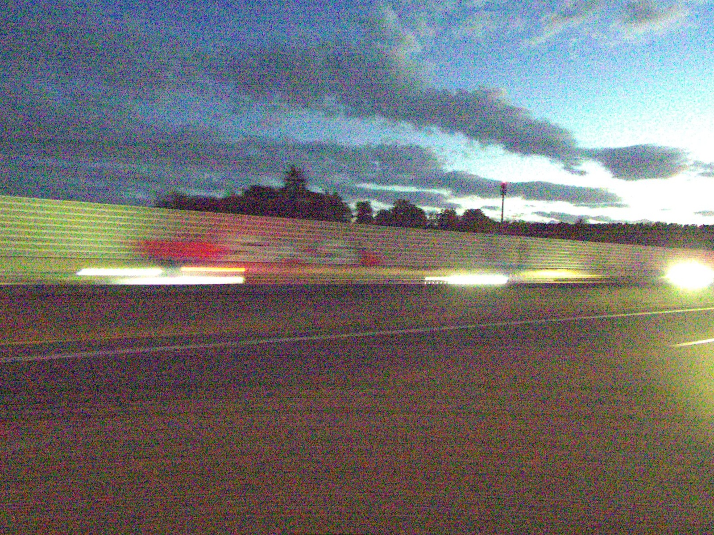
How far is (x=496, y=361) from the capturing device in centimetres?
706

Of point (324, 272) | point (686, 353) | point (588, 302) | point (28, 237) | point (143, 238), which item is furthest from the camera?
point (324, 272)

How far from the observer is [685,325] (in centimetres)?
1247

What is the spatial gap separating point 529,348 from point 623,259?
185ft

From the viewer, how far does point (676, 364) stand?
727cm

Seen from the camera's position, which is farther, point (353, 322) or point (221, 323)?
point (353, 322)

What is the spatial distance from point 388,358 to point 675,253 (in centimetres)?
7277

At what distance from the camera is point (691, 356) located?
8.06m

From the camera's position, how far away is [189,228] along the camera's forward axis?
27071mm

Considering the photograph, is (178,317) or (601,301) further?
(601,301)

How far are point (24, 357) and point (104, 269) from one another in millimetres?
20492

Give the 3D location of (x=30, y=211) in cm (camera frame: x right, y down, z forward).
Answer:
(-1738, -285, 2255)

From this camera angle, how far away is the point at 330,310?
34.5 feet

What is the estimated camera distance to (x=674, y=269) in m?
64.2

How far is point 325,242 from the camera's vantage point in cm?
3243

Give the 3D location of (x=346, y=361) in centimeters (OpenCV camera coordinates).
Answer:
(-17, 140, 677)

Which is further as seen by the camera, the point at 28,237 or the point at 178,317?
the point at 28,237

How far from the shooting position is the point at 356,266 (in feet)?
111

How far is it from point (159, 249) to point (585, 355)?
80.0ft

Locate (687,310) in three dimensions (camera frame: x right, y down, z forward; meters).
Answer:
(12.26, 1.56, 16.97)

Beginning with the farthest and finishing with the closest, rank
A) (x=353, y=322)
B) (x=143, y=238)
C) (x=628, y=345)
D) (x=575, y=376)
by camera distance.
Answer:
(x=143, y=238) → (x=353, y=322) → (x=628, y=345) → (x=575, y=376)

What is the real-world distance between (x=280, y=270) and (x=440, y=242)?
15436 millimetres

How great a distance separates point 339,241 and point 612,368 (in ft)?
88.7
